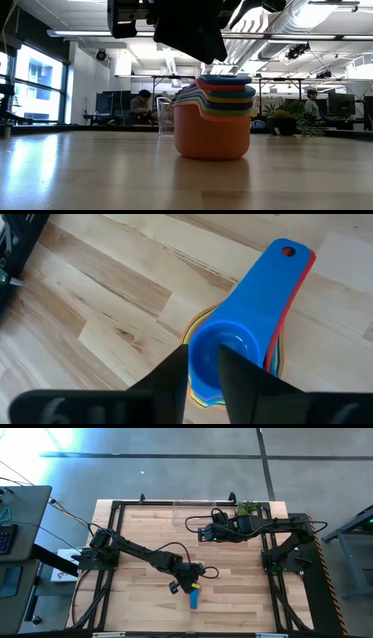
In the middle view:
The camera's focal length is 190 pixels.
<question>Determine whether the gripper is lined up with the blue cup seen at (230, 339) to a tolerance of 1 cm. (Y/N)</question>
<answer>N</answer>
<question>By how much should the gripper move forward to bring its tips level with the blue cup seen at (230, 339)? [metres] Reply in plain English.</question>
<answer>The forward offset of the blue cup seen at (230, 339) from the gripper's fingertips along the approach axis is 0.036 m.</answer>
